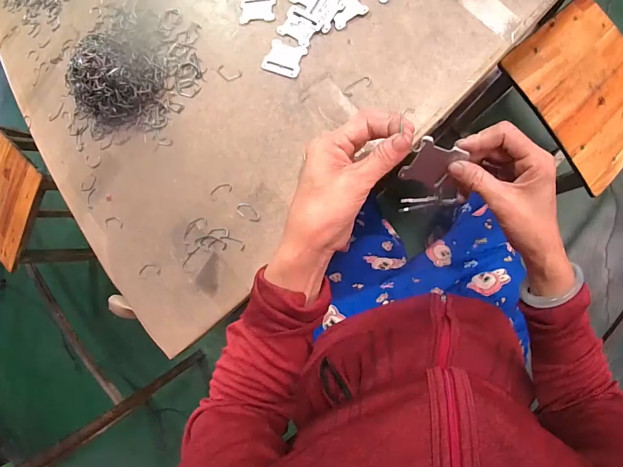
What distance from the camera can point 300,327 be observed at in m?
0.32

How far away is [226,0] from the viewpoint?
0.46 meters

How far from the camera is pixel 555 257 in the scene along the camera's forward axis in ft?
0.87

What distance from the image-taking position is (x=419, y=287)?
1.657 ft

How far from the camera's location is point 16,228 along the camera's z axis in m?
0.76

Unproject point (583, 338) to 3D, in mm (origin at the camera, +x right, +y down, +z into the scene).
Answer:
(247, 104, 276)

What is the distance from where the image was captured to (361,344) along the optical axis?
419 mm

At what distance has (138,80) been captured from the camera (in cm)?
45.3

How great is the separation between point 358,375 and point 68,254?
3.113 feet

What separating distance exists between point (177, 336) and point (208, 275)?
106mm

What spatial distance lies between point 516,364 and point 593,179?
37.2 cm

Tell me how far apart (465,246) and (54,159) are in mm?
684

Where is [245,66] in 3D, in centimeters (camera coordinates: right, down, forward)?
(-8.5, -21.6, 46.1)

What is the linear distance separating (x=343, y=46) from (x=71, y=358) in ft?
5.73

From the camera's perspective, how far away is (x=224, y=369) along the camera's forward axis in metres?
0.34

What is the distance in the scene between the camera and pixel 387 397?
0.922 ft

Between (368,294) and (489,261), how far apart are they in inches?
7.20

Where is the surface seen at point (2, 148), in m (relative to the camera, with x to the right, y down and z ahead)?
(-0.826, -0.202, 0.758)
